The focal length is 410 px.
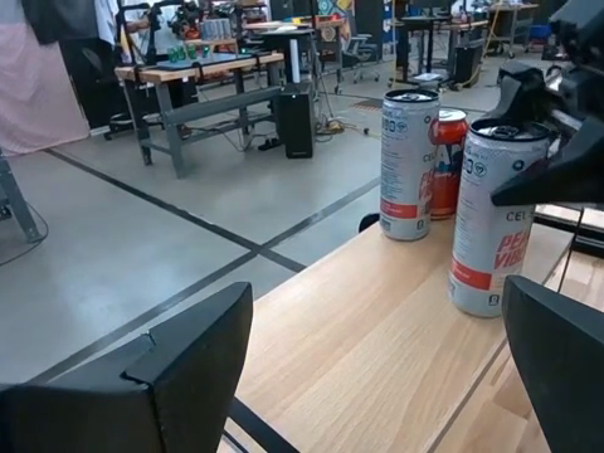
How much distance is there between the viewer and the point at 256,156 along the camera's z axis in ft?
12.264

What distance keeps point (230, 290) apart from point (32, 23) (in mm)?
5131

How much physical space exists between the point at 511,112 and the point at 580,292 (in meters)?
0.397

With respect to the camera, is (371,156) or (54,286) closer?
(54,286)

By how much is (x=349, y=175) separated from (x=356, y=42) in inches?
126.84

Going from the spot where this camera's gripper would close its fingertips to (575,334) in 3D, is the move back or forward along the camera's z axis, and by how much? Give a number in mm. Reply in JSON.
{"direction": "back", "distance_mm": 36}

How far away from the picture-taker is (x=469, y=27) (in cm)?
501.4

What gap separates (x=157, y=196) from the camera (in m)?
3.134

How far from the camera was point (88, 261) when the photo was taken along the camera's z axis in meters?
2.406

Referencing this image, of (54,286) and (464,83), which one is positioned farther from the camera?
(464,83)

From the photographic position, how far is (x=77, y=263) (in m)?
2.389

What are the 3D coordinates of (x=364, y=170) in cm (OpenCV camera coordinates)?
(50.7, -45.2, 327.7)

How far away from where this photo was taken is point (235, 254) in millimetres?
2332

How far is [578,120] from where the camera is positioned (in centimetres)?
27.0

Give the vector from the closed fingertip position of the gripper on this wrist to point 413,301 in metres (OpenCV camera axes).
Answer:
(0.081, 0.047, 0.250)

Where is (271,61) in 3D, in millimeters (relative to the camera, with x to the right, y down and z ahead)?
(-275, -1506, 3748)

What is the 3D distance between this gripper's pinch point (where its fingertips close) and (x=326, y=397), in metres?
0.195

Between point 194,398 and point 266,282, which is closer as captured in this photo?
point 194,398

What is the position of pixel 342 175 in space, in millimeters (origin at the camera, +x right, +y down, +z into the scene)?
(328, -403, 3230)

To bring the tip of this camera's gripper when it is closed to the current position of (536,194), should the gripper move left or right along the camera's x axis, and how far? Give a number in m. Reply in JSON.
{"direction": "right", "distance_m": 0.135}

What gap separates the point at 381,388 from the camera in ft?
0.917

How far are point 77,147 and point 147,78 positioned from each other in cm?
171.5

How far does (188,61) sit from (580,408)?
3.820 meters

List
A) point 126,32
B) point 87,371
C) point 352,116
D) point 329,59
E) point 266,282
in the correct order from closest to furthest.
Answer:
point 87,371, point 266,282, point 126,32, point 352,116, point 329,59

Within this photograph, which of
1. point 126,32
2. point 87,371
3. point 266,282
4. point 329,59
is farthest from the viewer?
point 329,59

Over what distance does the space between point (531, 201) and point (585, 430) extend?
0.220 metres

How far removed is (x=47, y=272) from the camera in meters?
2.334
